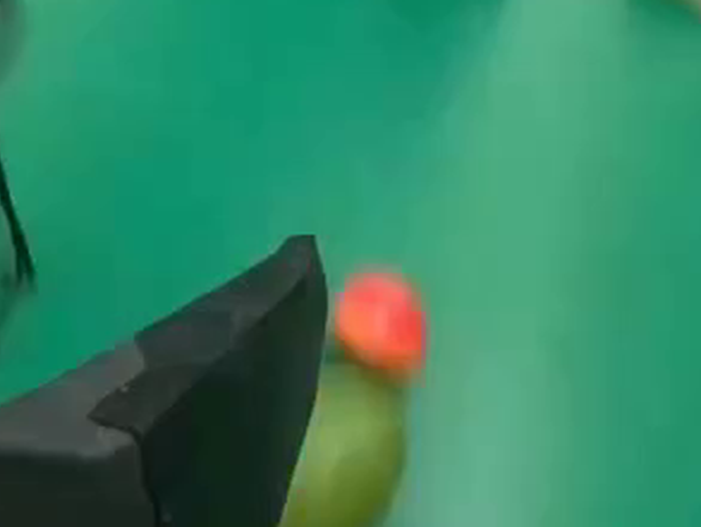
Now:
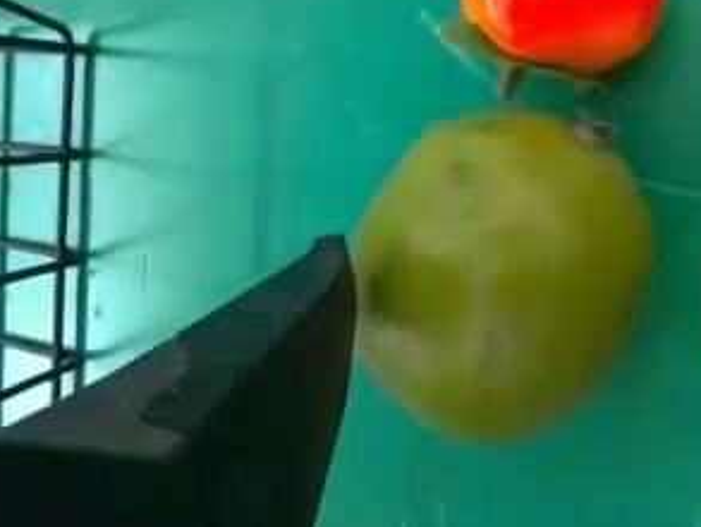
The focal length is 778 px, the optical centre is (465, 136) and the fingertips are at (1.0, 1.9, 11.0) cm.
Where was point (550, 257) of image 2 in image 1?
[368, 461]
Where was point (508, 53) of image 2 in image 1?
[361, 361]
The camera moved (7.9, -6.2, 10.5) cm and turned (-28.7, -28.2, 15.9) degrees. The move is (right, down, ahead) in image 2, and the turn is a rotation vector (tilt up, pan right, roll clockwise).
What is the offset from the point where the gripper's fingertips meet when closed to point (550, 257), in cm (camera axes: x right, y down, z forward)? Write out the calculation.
In image 1: (368, 461)
Lens distortion: small
Without the rotation = (368, 461) rotated by (28.7, 28.2, -15.9) degrees = (802, 18)
Disparity in x = 802 - 550 = 252 px
Pixels from centre = 802 - 465 = 337 px
Depth = (focal length * move right - pixels from centre * move ahead) / disparity = (778 * 7.9 - 337 * 10.5) / 252 = (6146.2 - 3538.5) / 252 = 2607.7 / 252 = 10.3 cm
Right of the camera = (x - centre x) * depth / focal length = (550 - 465) * 10.3 / 778 = 1.1 cm
Down from the camera = (y - centre y) * depth / focal length = (257 - 136) * 10.3 / 778 = 1.6 cm
From the fingertips = (right, down, depth) - fingertips = (1.1, 1.6, 10.3) - (1.0, 1.9, 11.0) = (0.1, -0.3, -0.7) cm
Is that point where the fingertips would close? yes
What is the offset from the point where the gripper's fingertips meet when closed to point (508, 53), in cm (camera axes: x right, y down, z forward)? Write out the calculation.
In image 1: (361, 361)
Lens distortion: small
Without the rotation = (361, 361) rotated by (28.7, 28.2, -15.9) degrees = (773, -76)
Disparity in x = 773 - 508 = 265 px
Pixels from centre = 773 - 465 = 308 px
Depth = (focal length * move right - pixels from centre * move ahead) / disparity = (778 * 7.9 - 308 * 10.5) / 265 = (6146.2 - 3234) / 265 = 2912.2 / 265 = 11.0 cm
Right of the camera = (x - centre x) * depth / focal length = (508 - 465) * 11.0 / 778 = 0.6 cm
Down from the camera = (y - centre y) * depth / focal length = (53 - 136) * 11.0 / 778 = -1.2 cm
From the fingertips = (right, down, depth) - fingertips = (0.6, -1.2, 11.0) - (1.0, 1.9, 11.0) = (-0.4, -3.1, 0.0) cm
Is that point where the fingertips would close? no
